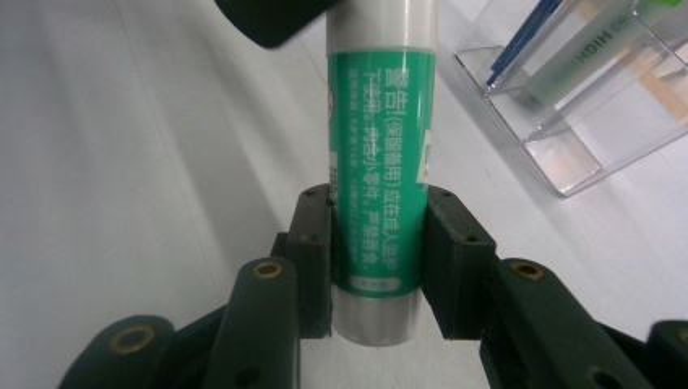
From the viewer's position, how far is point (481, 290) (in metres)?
0.075

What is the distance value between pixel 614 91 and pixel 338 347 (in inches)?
7.17

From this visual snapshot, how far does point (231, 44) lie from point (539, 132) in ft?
0.630

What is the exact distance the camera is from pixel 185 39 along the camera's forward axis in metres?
0.187

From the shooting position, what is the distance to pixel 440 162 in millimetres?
201

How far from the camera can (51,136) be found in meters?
0.144

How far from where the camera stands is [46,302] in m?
0.119

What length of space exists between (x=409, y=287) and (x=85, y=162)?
138mm

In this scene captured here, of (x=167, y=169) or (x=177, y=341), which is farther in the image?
(x=167, y=169)

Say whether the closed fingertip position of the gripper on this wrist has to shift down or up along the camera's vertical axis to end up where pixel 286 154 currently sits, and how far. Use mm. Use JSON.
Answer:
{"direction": "up", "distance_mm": 26}

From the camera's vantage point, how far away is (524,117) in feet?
0.771

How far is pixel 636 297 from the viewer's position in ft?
0.645

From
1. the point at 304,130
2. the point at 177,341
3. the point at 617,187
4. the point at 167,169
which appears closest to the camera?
the point at 177,341

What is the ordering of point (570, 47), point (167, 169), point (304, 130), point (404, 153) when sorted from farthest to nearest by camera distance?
point (570, 47)
point (304, 130)
point (167, 169)
point (404, 153)

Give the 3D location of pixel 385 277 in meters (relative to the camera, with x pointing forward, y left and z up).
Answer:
(0.088, -0.010, -0.021)

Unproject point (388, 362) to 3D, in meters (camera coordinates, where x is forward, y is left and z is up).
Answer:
(0.142, -0.018, -0.068)

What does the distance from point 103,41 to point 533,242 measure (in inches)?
9.64

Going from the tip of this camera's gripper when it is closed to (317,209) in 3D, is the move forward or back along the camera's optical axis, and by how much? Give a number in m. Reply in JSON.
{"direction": "back", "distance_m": 0.023}

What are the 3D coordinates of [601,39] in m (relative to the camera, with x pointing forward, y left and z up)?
(0.198, -0.146, 0.088)

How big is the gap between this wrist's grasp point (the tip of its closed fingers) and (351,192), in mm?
29

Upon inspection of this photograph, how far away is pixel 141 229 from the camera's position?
138 millimetres

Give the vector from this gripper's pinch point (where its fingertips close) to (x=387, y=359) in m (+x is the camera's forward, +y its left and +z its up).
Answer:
(0.030, -0.009, -0.060)

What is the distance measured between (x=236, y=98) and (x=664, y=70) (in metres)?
0.198

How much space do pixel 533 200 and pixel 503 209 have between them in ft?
0.081

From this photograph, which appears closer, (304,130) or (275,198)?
(275,198)

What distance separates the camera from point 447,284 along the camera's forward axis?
7.7cm

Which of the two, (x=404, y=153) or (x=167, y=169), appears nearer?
(x=404, y=153)
